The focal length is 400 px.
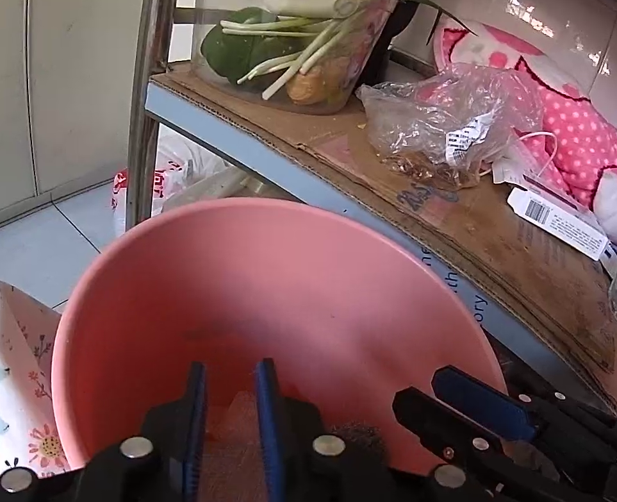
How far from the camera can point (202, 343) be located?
27.0cm

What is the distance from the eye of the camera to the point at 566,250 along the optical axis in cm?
35.5

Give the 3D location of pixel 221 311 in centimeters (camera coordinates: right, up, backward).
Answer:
(-6.0, -4.2, -26.8)

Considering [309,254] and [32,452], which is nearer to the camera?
[32,452]

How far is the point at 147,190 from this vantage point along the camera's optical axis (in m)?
0.491

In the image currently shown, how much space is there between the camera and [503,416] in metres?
0.155

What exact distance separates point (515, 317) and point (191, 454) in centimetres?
26.3

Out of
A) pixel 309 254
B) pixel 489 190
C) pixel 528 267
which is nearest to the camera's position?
pixel 309 254

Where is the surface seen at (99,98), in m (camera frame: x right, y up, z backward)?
(-0.487, 0.381, -0.808)

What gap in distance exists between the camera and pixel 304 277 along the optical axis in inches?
10.73

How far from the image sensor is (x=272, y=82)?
0.357 m

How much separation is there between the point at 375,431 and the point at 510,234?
20.2cm

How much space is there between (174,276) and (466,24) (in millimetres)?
547

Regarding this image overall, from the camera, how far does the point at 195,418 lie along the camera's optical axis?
8.5cm

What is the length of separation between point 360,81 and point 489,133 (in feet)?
0.650

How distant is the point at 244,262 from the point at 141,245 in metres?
0.081

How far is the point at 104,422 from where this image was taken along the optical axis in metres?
0.137

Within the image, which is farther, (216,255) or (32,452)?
(216,255)

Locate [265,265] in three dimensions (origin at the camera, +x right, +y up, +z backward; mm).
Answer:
(-28, -10, -260)

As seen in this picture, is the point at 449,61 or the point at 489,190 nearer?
the point at 489,190

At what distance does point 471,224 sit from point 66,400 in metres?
0.303

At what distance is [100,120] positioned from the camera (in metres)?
0.849

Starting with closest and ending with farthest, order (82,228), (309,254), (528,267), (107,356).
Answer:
(107,356) < (309,254) < (528,267) < (82,228)
